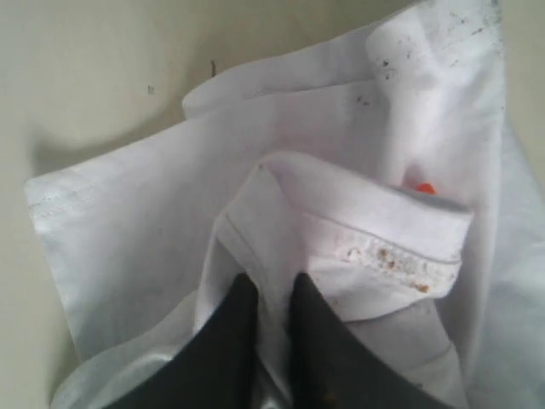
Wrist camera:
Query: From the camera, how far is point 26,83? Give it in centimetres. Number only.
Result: 20.8
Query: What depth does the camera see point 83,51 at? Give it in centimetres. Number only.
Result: 20.4
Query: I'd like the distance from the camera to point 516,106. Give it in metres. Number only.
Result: 0.185
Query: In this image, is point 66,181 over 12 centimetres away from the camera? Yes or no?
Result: Yes
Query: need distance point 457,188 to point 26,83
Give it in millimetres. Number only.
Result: 206
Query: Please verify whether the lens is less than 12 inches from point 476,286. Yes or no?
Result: Yes
